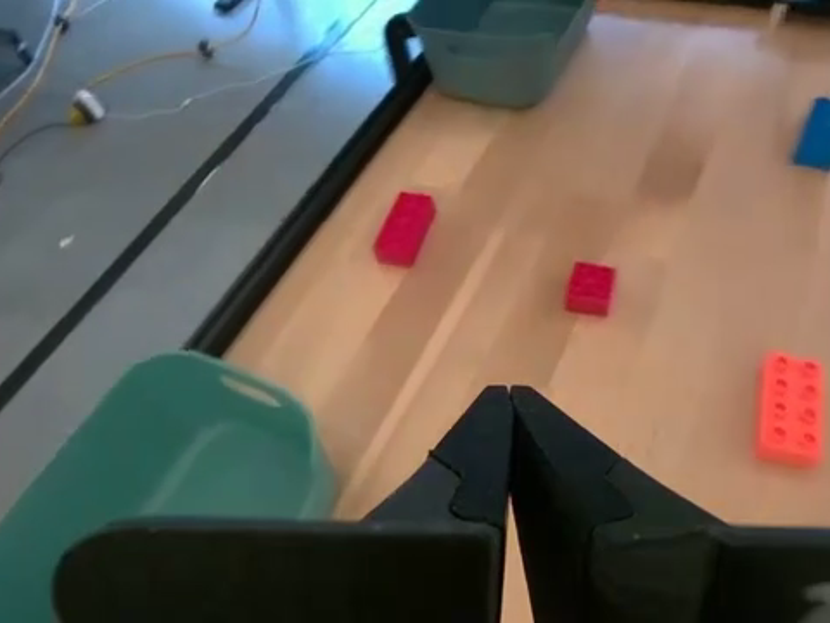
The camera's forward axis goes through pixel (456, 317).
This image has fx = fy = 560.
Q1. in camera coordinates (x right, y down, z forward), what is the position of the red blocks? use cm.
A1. (-4.2, -7.4, 46.4)

